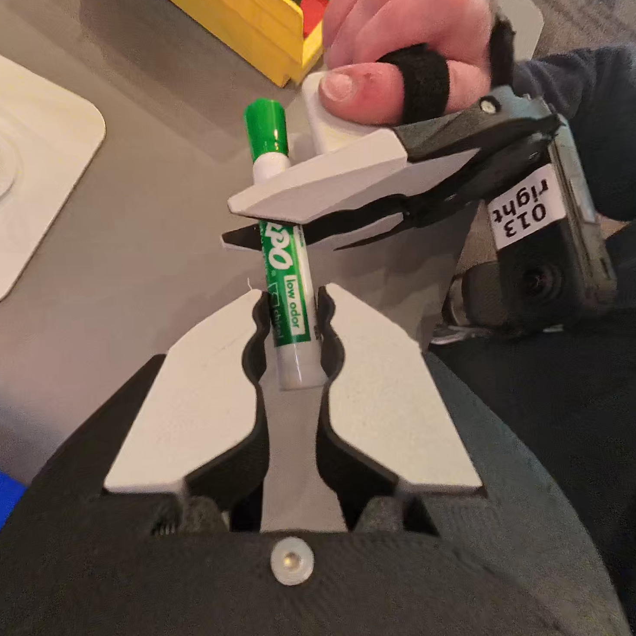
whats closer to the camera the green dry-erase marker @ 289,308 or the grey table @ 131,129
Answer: green dry-erase marker
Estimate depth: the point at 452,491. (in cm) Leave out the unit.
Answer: 6.3
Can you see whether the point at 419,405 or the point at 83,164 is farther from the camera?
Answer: point at 83,164
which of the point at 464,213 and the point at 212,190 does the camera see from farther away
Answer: point at 464,213
